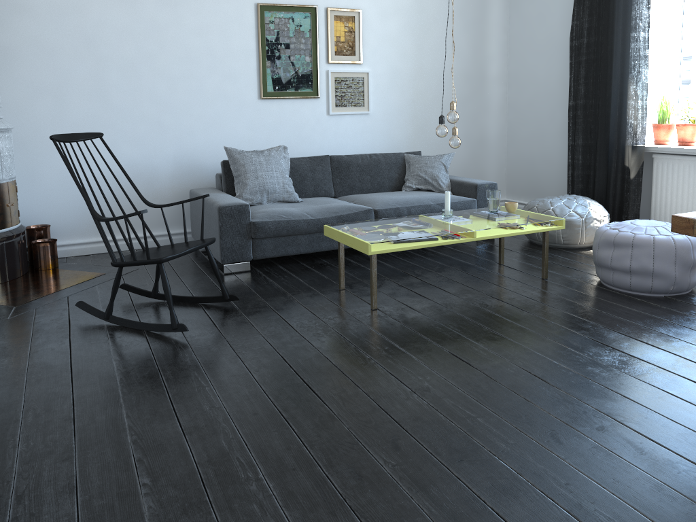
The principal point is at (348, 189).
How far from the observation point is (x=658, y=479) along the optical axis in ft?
5.85

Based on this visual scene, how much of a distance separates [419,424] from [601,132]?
151 inches

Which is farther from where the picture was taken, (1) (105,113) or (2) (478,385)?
(1) (105,113)

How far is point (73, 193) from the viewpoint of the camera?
4682 millimetres

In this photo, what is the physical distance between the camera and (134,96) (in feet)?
15.7

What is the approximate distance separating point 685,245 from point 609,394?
4.97 ft

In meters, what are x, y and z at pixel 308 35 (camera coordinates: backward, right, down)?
(-5.37, -0.36, -1.38)

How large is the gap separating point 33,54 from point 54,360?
269cm

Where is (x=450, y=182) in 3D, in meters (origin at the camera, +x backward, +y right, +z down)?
(-5.27, 0.90, -0.06)

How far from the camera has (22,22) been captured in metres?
4.41

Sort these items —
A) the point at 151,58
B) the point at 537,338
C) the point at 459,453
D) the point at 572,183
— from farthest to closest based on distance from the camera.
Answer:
the point at 572,183, the point at 151,58, the point at 537,338, the point at 459,453

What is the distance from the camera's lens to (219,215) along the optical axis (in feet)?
13.2

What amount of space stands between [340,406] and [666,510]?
1.09 metres

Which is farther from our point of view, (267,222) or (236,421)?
(267,222)

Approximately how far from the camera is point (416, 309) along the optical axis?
3320mm

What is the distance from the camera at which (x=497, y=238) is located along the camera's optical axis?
508 centimetres

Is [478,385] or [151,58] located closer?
[478,385]

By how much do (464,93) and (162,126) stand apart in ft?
9.98

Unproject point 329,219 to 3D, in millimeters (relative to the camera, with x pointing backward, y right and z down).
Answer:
(-4360, -136, 215)

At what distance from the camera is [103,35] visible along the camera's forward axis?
15.3 ft

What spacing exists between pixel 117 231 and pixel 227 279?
55.2 inches

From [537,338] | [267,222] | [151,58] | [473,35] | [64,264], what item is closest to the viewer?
[537,338]

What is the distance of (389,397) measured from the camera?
2.31m
